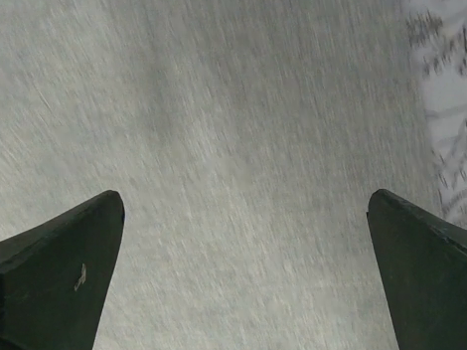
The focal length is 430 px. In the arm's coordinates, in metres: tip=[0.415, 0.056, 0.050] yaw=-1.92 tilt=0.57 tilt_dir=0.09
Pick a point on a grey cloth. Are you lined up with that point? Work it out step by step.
Grey cloth: at (148, 50)
Where the gripper would land: (273, 153)
Gap right in the picture ≈ -0.056 m
Gap up in the picture ≈ 0.043 m
Picture right, in the arm's axes = (cos(yaw), sin(yaw)) = (cos(-1.92), sin(-1.92)) = (-0.342, -0.940)
Picture up, in the arm's axes = (-sin(yaw), cos(yaw)) = (0.940, -0.342)
Move = gap right * picture right + gap up * picture up = -0.056 * (-0.342, -0.940) + 0.043 * (0.940, -0.342) = (0.060, 0.038) m
Target = tip + move = (0.415, 0.056) + (0.060, 0.038) = (0.475, 0.094) m
Length of the move = sqrt(0.060^2 + 0.038^2) = 0.071 m
Lined up (within 0.02 m)? 0.071 >= 0.02, so no
